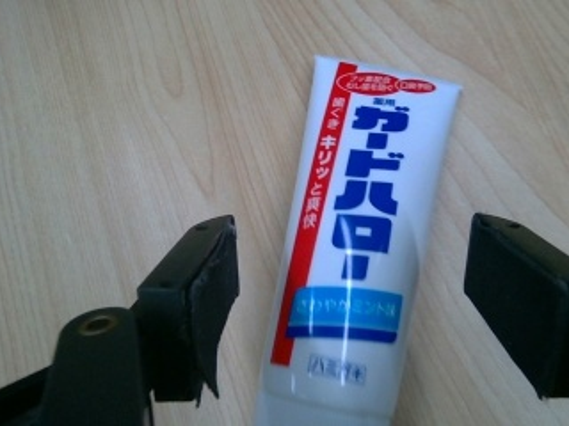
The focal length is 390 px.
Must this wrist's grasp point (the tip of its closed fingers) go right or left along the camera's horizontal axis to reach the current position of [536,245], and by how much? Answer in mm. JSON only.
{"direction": "right", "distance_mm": 33}

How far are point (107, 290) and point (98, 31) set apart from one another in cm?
12.0

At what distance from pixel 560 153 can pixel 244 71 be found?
13.7cm

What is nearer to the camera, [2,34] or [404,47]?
[404,47]

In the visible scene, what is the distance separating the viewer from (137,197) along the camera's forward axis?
160mm

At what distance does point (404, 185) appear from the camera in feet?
0.424

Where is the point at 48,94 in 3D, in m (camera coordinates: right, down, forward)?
(-0.102, -0.052, 0.178)

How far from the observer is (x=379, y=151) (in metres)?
0.132

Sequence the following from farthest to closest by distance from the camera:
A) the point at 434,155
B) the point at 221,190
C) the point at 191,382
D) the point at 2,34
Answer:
the point at 2,34 → the point at 221,190 → the point at 434,155 → the point at 191,382

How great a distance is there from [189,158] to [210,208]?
0.078 ft

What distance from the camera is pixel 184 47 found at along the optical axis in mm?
178

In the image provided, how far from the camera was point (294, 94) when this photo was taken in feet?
0.543

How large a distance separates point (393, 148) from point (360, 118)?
1.7cm

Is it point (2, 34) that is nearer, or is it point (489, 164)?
point (489, 164)

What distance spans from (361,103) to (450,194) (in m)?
0.050

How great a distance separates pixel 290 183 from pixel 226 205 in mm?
27

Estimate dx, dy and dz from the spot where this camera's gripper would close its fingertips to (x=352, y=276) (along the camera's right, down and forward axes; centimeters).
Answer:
(0.2, 1.3, 0.7)

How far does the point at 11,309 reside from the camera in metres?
0.153

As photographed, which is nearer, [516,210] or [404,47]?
[516,210]

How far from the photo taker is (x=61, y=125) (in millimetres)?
173

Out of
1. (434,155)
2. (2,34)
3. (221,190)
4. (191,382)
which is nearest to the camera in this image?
(191,382)

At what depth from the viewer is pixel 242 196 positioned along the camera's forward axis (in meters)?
0.155

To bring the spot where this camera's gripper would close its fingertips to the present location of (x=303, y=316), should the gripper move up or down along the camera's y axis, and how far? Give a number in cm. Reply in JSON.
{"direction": "down", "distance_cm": 2.5}

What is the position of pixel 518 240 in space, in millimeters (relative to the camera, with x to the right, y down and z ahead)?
(50, 6, 78)

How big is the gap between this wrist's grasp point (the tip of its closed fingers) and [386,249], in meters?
0.018

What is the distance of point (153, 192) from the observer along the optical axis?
16.0cm

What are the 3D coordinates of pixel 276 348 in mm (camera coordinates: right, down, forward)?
(-2, 42, 121)
